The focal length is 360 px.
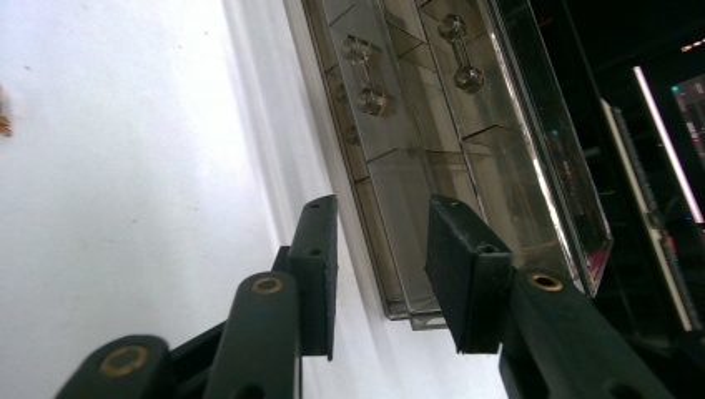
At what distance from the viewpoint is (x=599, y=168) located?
1.25m

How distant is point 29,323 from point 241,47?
144 millimetres

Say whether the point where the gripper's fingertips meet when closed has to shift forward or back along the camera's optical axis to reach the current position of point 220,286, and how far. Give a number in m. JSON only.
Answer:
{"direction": "forward", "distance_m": 0.029}

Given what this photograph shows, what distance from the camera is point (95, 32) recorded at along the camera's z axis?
133 mm

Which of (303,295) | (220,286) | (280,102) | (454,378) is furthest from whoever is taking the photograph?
(454,378)

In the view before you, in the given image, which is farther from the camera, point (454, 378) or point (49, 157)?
point (454, 378)

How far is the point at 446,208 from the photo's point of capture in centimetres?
9.3

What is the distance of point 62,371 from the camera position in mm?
102

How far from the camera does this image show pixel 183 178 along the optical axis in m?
0.14

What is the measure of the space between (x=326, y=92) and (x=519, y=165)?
12.0 centimetres

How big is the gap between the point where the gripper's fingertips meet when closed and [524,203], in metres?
0.08

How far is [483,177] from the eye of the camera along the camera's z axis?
168 millimetres

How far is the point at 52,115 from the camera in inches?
4.58

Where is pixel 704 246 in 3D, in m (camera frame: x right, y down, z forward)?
(1.193, 0.162, 1.218)

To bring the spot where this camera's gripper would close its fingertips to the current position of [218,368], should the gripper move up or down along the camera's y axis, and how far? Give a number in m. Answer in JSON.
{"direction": "down", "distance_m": 0.017}

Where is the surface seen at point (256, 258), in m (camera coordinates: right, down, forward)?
(-0.041, 0.026, 0.157)

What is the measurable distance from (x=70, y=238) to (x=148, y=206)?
25 mm

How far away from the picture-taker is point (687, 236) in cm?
123.0

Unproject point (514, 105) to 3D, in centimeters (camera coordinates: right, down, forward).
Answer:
(7.1, -4.1, 15.7)

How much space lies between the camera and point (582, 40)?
3.972ft

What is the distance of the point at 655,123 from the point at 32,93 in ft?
5.11

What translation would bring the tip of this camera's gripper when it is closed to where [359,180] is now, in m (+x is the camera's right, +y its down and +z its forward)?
(-0.004, -0.017, 0.097)

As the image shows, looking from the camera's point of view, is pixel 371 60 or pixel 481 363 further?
pixel 481 363

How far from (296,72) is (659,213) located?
1357 millimetres

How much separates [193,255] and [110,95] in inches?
2.59

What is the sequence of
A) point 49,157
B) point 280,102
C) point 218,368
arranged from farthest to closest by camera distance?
point 280,102 → point 49,157 → point 218,368

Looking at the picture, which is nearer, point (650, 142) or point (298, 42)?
point (298, 42)
